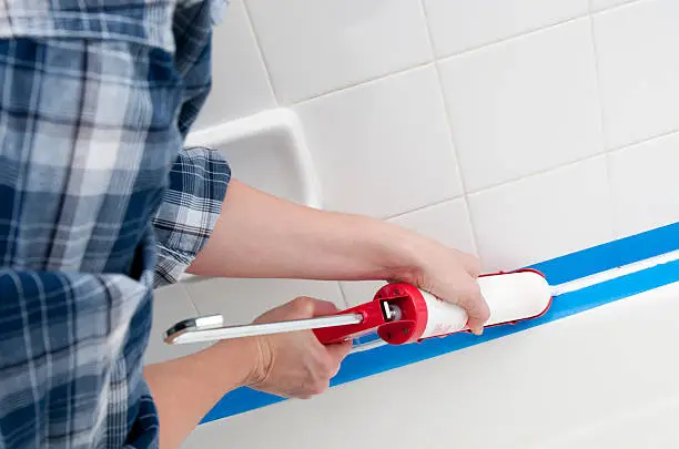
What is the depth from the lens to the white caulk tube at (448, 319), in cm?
79.0
